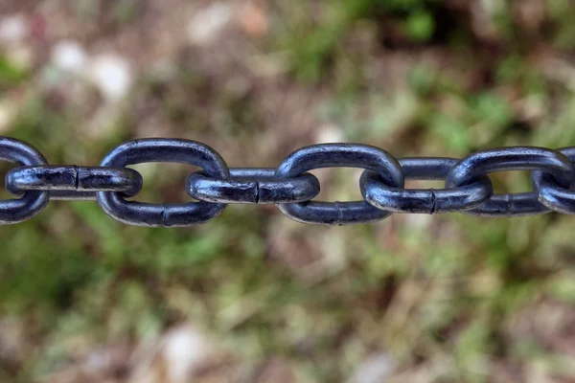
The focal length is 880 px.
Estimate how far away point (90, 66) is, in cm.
52.9
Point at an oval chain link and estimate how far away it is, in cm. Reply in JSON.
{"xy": [73, 181], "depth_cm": 26.3}
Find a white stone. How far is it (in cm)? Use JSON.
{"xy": [111, 76], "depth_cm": 52.3}
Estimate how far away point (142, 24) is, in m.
0.530
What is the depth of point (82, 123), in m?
0.516
